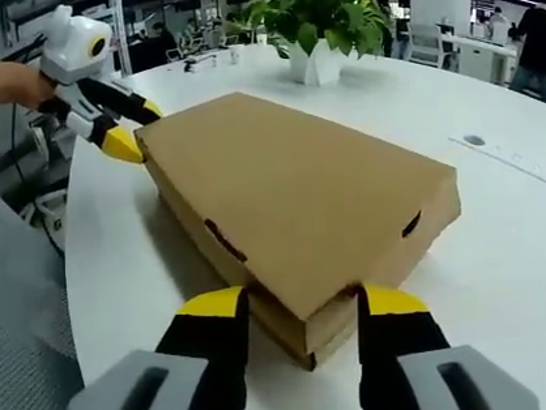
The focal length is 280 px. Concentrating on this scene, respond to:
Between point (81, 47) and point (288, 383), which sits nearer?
point (288, 383)

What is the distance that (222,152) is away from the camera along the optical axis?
21.4cm

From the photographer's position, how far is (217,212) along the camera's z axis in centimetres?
15.8

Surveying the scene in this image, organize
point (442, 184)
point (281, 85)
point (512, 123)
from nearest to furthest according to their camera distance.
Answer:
1. point (442, 184)
2. point (512, 123)
3. point (281, 85)

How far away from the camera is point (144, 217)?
0.311 meters

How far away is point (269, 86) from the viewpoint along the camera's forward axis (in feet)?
2.307

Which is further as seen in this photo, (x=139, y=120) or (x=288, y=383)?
(x=139, y=120)

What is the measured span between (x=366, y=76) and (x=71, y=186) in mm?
806

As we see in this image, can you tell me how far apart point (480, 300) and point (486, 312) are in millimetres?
13

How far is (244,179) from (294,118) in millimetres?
106

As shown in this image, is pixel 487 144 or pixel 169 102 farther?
pixel 169 102

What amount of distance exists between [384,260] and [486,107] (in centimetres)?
64.8

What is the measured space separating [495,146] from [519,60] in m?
2.451

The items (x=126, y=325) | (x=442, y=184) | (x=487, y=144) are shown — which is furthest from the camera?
(x=487, y=144)

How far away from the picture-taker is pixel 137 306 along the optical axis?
214 mm

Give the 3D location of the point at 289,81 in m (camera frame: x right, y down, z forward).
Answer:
(0.043, -0.354, 0.735)

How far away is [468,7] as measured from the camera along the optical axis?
3.328 meters

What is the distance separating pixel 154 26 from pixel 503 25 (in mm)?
7374

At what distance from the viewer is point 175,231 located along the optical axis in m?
0.288

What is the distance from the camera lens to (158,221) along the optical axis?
0.304 meters

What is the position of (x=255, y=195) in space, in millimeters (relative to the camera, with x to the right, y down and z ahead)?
(-11, -6, 166)

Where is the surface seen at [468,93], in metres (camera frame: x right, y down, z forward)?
(0.537, -0.295, 0.574)

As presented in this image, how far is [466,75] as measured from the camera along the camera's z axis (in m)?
2.184
